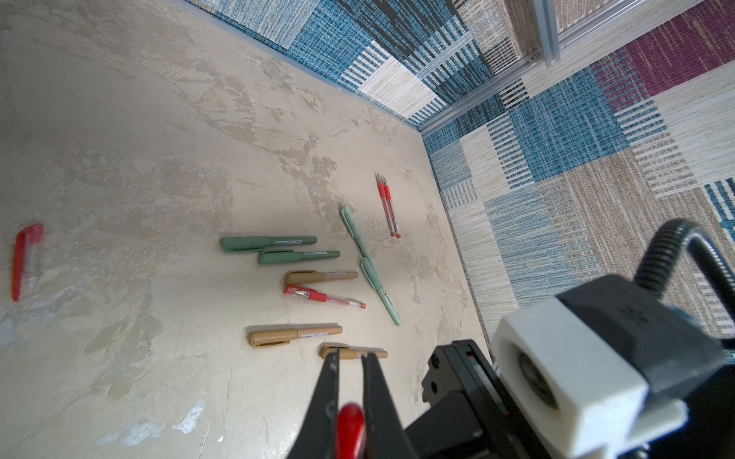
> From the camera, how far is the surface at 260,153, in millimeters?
370
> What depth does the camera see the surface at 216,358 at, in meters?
0.257
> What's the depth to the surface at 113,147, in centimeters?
24.8
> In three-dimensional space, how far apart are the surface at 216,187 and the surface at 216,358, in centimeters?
17.6
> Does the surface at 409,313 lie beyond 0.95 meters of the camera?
No
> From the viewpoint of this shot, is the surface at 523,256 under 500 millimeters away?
No
